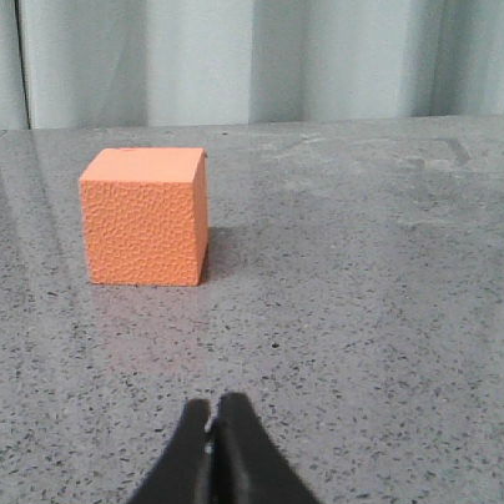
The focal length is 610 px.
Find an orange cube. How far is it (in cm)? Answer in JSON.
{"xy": [144, 216], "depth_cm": 31.4}
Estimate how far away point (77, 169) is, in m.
0.522
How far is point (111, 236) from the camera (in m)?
0.321
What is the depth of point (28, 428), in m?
0.235
